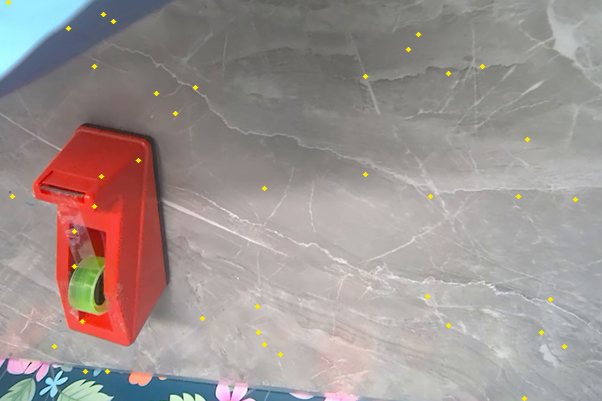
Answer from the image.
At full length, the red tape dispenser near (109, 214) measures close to 6 inches.
